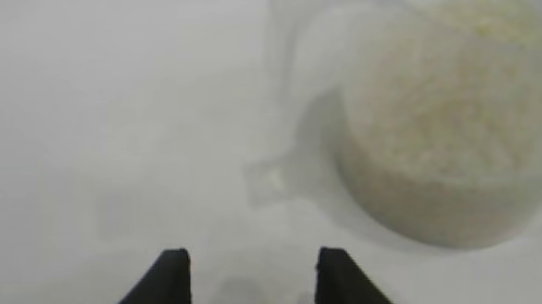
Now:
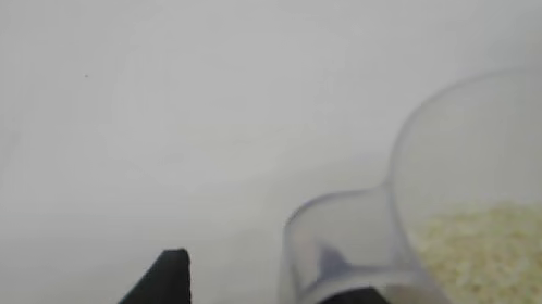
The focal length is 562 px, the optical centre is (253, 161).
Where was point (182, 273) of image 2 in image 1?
on the gripper
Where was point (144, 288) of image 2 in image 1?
on the gripper
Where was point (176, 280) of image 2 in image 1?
on the gripper
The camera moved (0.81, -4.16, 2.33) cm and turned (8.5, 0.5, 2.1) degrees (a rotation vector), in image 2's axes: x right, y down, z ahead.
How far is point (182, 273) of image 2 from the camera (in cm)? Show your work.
In image 1: it moves with the camera, so can't triangulate
Depth ~ 10.8 cm
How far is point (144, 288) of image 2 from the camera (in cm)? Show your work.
In image 1: it moves with the camera, so can't triangulate
Depth ~ 10.0 cm
